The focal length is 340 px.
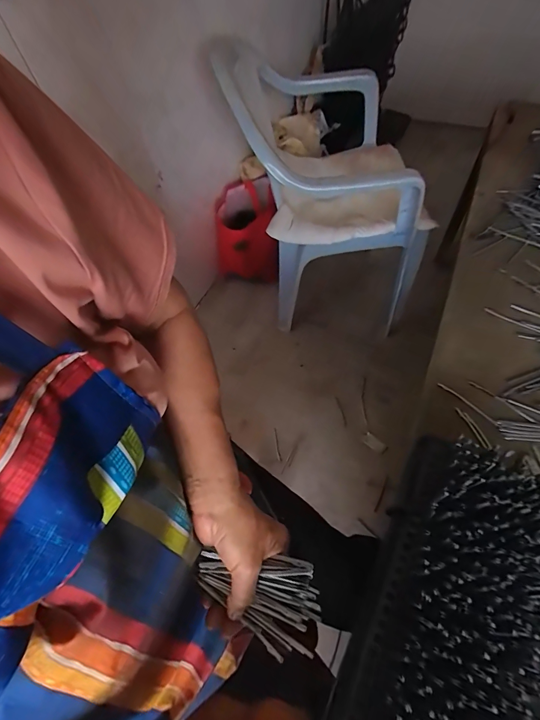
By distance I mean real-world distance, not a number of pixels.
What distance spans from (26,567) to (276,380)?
999 mm

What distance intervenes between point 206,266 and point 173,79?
0.547 m

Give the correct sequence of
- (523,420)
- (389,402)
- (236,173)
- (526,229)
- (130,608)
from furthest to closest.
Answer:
(236,173), (389,402), (526,229), (523,420), (130,608)

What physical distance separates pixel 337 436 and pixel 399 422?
18.9cm

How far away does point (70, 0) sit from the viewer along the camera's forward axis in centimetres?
75.5

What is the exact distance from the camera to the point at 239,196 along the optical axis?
3.930 feet

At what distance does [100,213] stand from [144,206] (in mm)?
55

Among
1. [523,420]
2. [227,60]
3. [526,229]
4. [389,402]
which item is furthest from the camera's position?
[389,402]

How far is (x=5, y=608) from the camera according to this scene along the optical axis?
148 millimetres

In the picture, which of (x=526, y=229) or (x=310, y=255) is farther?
(x=310, y=255)

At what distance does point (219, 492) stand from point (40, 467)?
17.4 cm

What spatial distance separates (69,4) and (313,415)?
117.6 centimetres

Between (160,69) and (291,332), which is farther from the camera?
(291,332)

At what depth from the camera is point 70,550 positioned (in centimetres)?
16.8

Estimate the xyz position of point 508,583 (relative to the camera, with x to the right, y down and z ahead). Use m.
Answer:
(0.208, 0.194, 0.295)

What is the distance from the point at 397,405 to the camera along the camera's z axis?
1061 millimetres

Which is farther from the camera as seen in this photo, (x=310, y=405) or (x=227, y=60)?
(x=310, y=405)

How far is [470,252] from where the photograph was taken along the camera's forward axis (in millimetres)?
718

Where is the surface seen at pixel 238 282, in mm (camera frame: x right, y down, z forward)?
(-120, -290, 1273)

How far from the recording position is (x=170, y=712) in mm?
309

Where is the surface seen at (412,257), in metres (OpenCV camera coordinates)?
(0.401, -0.287, 0.953)

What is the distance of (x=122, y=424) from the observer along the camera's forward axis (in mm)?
228

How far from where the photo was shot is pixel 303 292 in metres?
1.299
